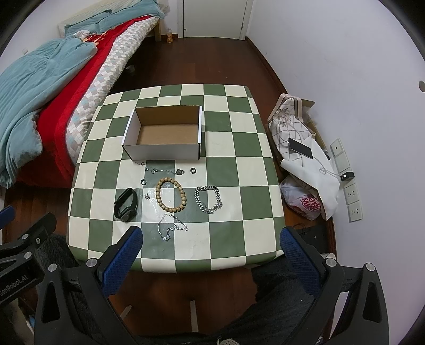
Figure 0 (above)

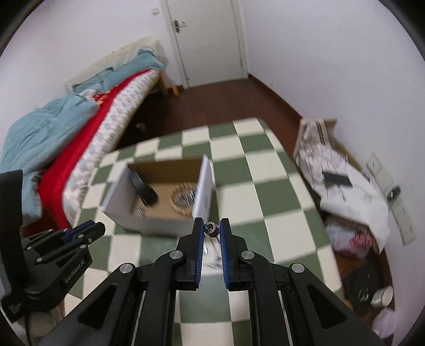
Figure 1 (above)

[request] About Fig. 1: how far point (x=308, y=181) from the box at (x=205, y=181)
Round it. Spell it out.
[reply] Fifty-six centimetres
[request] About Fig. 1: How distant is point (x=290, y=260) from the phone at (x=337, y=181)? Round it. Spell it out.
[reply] Fifty-two centimetres
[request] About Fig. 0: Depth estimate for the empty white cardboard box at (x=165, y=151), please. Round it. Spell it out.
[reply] Thirty-five centimetres
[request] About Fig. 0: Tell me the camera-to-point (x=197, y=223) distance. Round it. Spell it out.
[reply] Thirty-four centimetres
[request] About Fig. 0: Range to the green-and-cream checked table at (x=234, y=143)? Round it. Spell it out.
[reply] Forty-two centimetres
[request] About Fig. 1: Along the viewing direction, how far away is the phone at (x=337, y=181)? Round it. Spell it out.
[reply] Fifty-two centimetres
